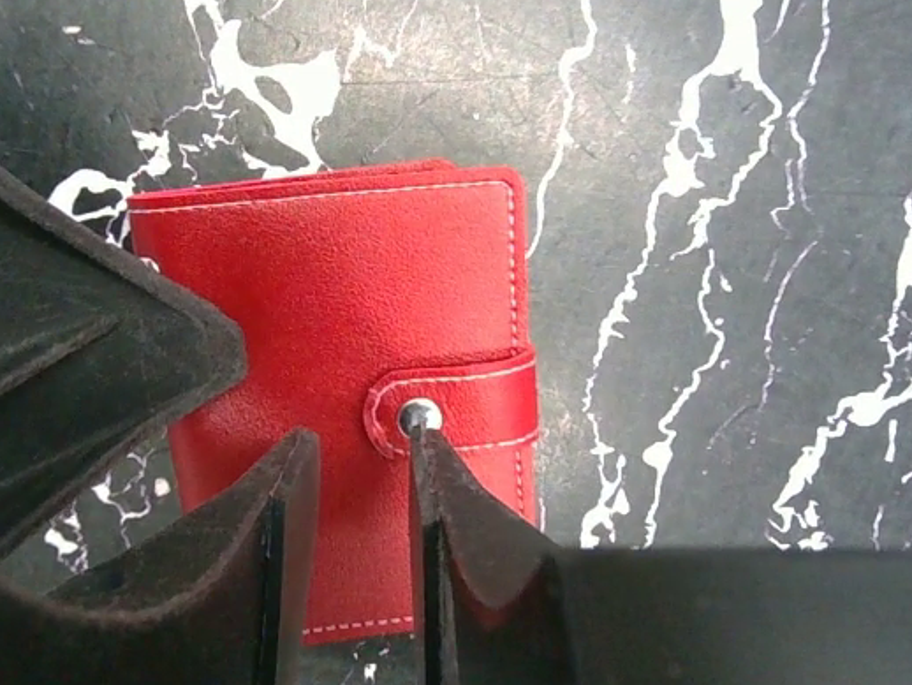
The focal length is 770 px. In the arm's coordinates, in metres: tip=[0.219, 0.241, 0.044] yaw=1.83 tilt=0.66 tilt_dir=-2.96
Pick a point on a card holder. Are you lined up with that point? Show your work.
Card holder: pixel (356, 303)
Where the gripper would land if lowered straight down: (357, 419)
Error right in the picture ≈ 0.001 m
Error up in the picture ≈ 0.026 m
Picture right, in the arm's axes = (cos(yaw), sin(yaw)) = (cos(1.83), sin(1.83)) = (-0.256, 0.967)
Picture up, in the arm's axes = (-sin(yaw), cos(yaw)) = (-0.967, -0.256)
Move = error right · picture right + error up · picture up = 0.001 · (-0.256, 0.967) + 0.026 · (-0.967, -0.256) = (-0.025, -0.006) m
New position = tip + move = (0.219, 0.241) + (-0.025, -0.006) = (0.194, 0.235) m
Length of the move = √((-0.025)² + (-0.006)²) = 0.026 m
Lined up (within 0.02 m)? 0.026 ≥ 0.02, so no
